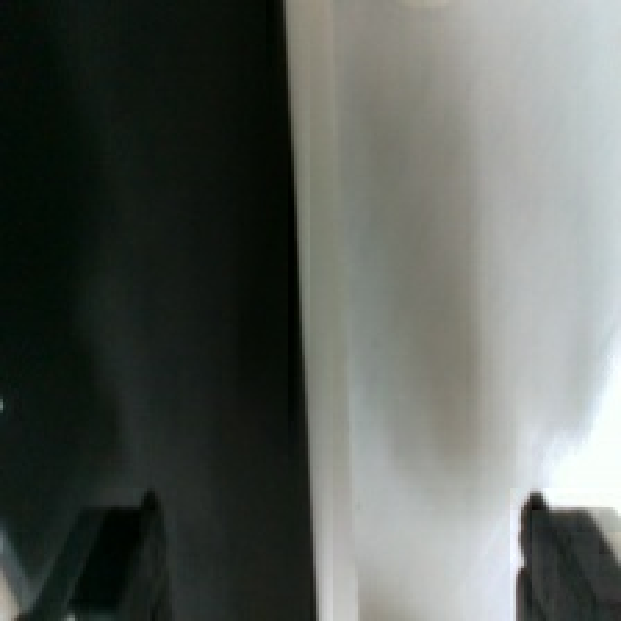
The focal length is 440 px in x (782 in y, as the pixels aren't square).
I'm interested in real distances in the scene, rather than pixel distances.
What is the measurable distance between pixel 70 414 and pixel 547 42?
0.104 meters

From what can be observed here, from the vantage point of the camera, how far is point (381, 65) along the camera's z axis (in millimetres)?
89

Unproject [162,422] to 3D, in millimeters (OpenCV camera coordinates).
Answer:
(-30, 13, 87)

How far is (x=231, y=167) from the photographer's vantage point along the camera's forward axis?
93 millimetres

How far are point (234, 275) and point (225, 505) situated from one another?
0.089 feet

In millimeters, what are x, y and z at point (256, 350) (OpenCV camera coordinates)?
(-13, 6, 97)

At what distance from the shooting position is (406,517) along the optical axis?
10.0 cm

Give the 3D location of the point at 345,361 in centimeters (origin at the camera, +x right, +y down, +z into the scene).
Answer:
(0.6, 0.6, 8.5)

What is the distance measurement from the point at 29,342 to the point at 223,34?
2.02 inches

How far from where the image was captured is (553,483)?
98 mm

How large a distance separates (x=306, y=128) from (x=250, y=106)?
0.052 ft

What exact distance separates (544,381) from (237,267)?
2.69 inches

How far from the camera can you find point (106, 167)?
0.306 feet

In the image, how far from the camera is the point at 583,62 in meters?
0.088

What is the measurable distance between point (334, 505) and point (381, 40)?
5.4cm

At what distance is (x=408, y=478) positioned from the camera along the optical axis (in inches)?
3.91

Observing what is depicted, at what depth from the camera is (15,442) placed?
0.089 m

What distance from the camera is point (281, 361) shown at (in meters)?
0.092
